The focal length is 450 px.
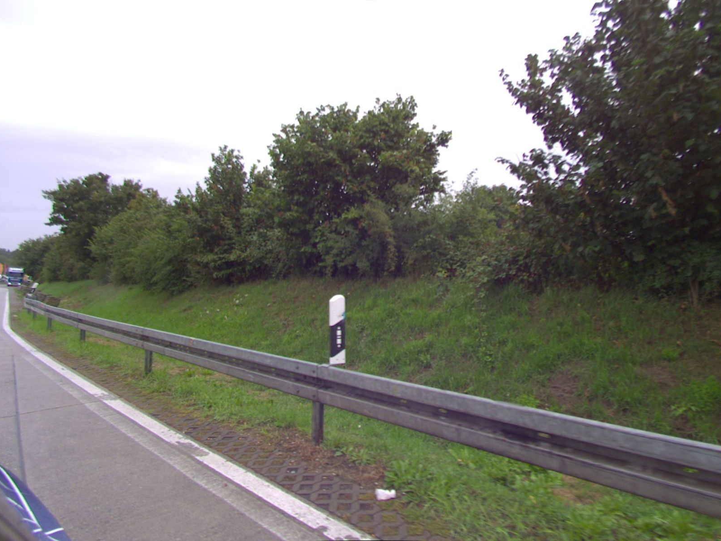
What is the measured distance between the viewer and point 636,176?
646 centimetres

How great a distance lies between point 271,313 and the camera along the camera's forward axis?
10.4 meters

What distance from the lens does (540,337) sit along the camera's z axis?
230 inches

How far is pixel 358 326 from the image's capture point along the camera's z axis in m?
8.17

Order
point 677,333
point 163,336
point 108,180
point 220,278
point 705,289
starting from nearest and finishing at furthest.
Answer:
point 677,333
point 705,289
point 163,336
point 220,278
point 108,180

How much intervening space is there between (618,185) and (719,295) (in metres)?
2.06

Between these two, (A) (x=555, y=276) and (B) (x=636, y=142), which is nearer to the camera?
(B) (x=636, y=142)

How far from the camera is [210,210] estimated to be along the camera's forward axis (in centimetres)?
1341

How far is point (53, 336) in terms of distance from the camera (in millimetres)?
11156

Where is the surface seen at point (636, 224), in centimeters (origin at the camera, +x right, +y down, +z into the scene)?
(369, -60, 590)

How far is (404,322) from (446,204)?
119 inches

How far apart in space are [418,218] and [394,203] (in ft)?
3.90

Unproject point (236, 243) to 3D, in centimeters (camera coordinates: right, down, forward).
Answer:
(-378, -80, 1387)

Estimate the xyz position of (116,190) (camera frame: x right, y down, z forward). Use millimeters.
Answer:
(-19787, -6322, 37066)

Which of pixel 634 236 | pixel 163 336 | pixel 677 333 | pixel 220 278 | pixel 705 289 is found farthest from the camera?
pixel 220 278

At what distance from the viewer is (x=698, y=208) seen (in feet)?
17.9

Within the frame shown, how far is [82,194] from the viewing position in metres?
34.7

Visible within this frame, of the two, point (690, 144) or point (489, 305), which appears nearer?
point (690, 144)

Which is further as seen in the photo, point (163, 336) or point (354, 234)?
point (163, 336)

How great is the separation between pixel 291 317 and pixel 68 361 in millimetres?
4081

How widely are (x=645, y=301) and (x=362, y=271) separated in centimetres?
575

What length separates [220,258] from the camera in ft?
46.0

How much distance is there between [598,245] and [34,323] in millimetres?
15561
